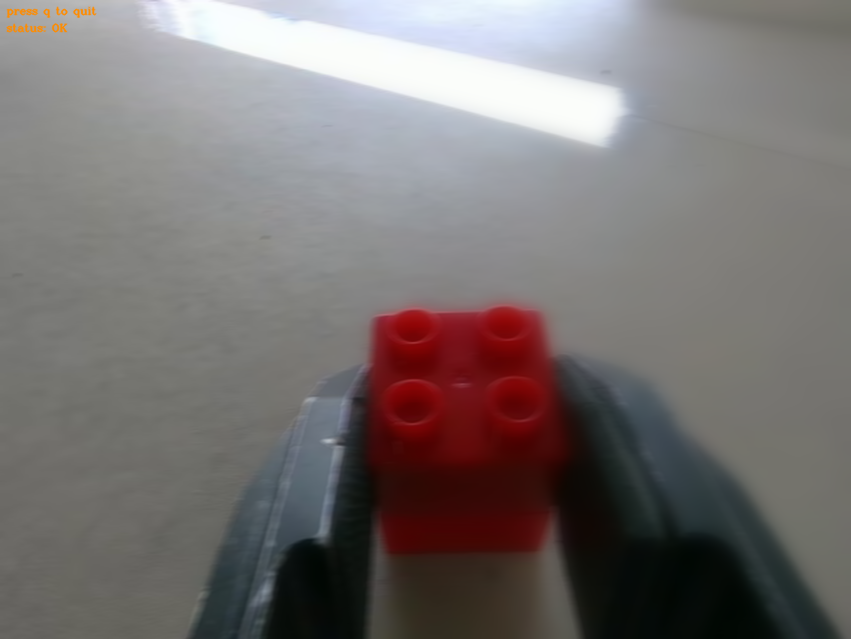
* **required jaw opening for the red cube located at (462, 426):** 29 millimeters
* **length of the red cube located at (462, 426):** 45 millimeters
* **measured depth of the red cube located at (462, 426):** 79 millimeters
